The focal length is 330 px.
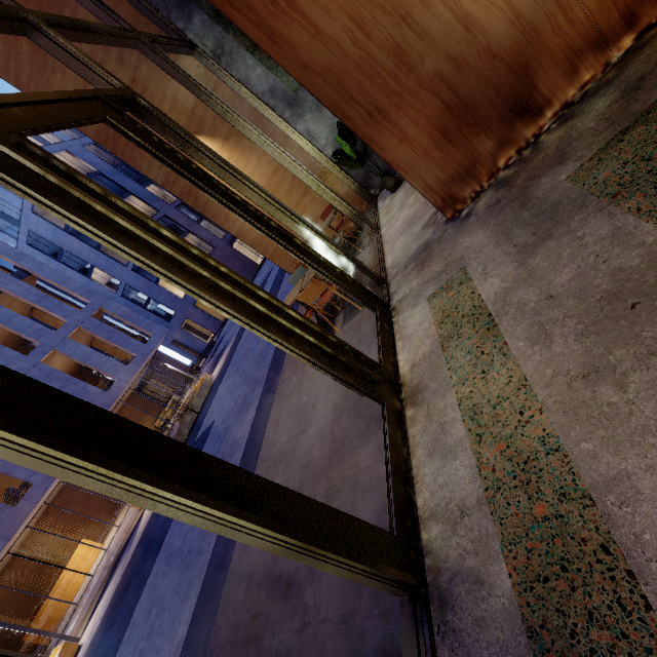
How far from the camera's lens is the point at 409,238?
478 centimetres

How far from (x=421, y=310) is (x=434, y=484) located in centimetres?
179

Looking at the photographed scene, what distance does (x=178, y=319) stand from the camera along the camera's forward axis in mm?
37000

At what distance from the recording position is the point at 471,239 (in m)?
3.39

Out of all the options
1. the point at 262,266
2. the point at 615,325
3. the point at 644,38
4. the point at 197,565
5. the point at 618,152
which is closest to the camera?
the point at 615,325

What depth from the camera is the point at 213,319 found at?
120 feet

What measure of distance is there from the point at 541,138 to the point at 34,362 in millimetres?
21740

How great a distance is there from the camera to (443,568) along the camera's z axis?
1.83m

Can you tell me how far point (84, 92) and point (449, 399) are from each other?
3.98 metres

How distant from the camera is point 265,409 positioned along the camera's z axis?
7.50m

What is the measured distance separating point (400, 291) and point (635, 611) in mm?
3280

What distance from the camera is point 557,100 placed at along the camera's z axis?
3.20 m

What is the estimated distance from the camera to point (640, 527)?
4.23 feet

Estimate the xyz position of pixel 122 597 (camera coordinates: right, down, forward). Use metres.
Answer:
(-5.69, 7.45, 9.09)

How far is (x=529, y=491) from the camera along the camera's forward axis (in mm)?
1686

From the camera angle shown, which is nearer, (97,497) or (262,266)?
(97,497)

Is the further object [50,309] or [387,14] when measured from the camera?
[50,309]

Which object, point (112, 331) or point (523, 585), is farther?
point (112, 331)

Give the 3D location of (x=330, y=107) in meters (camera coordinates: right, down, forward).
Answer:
(0.02, -2.27, 3.38)

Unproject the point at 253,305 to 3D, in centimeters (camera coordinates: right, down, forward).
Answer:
(-57, -18, 250)

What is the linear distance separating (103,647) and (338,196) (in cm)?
1189

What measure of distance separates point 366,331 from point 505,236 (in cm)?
193

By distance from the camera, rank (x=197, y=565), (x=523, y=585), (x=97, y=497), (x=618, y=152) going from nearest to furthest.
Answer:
(x=523, y=585)
(x=618, y=152)
(x=197, y=565)
(x=97, y=497)
